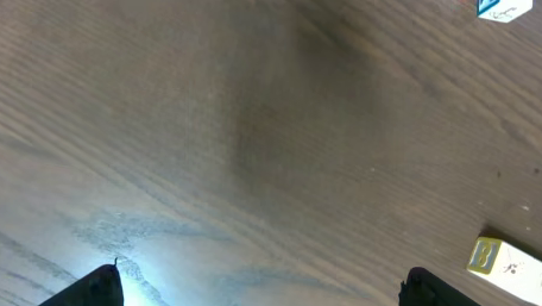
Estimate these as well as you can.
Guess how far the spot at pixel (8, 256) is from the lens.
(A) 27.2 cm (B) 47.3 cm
(A) 27.2 cm
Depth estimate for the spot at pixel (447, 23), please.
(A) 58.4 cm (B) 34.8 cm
(B) 34.8 cm
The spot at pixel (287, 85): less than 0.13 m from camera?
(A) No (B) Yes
(A) No
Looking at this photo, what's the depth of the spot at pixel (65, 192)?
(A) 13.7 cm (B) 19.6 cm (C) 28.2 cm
(C) 28.2 cm
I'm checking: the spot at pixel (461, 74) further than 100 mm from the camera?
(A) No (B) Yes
(B) Yes
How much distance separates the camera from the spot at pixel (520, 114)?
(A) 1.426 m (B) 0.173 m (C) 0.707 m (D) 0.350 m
(D) 0.350 m
